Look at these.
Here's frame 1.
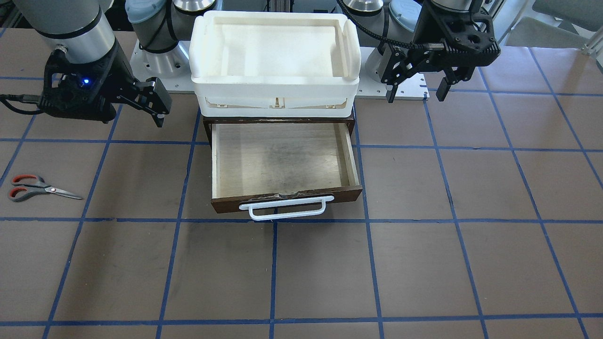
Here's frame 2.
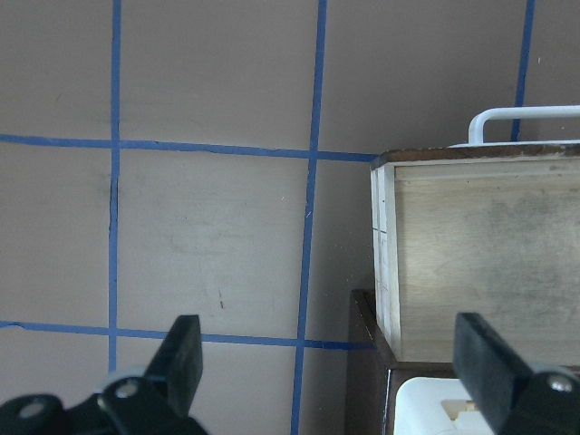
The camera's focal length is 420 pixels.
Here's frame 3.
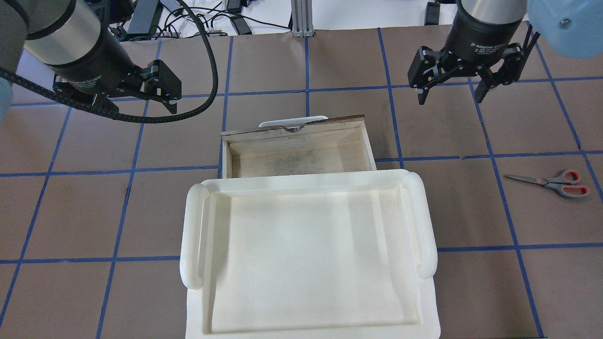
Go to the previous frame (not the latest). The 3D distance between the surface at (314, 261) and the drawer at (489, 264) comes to 8.0 inches.
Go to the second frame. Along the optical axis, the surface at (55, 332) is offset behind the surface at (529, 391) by 17.3 inches.
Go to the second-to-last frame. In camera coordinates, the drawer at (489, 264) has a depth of 15.6 inches.
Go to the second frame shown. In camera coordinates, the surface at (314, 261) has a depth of 20.6 inches.
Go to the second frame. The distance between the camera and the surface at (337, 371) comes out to 21.2 inches.
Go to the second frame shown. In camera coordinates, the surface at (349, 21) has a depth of 19.4 inches.
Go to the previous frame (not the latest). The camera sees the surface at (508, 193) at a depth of 15.6 inches.
